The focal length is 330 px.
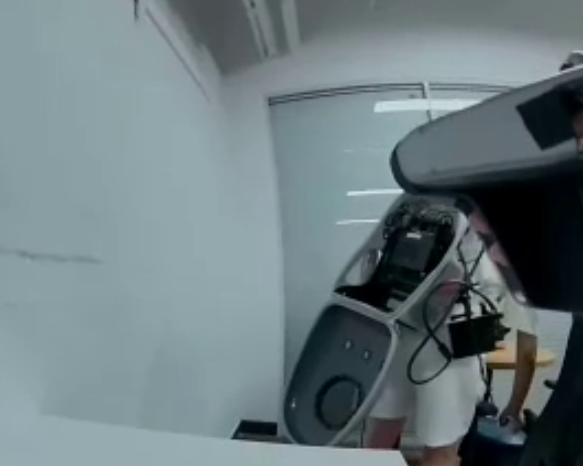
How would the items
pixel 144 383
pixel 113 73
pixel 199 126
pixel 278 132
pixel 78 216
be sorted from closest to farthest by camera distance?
pixel 78 216, pixel 144 383, pixel 113 73, pixel 199 126, pixel 278 132

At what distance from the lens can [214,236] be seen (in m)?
1.65

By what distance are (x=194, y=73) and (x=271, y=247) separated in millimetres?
1074

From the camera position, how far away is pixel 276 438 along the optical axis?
76.36 inches

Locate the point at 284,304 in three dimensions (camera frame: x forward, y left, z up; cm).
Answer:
(216.6, 2.9, -44.1)

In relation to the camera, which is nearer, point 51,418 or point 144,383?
point 51,418

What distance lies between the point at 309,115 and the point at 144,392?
2.04 meters

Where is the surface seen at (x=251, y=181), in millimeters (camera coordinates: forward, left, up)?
(2256, 239, 331)

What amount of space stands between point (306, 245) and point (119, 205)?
151.4 centimetres

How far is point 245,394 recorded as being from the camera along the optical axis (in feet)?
6.67

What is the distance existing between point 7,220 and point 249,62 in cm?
229.9

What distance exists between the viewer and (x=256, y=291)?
214.0 cm

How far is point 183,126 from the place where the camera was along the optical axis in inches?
55.82

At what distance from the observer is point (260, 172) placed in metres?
2.27

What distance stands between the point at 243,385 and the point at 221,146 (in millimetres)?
1492

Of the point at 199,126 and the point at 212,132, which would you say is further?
the point at 212,132

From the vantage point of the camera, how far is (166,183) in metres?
1.15

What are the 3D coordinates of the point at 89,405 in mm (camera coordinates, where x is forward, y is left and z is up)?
(536, 405, -348)

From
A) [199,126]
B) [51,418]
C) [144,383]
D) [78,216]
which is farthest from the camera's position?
[199,126]

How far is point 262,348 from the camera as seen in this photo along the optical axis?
2092mm

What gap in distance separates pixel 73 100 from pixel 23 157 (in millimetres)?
248

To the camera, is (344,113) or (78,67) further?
(344,113)

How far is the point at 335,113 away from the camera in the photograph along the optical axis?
2.35 metres
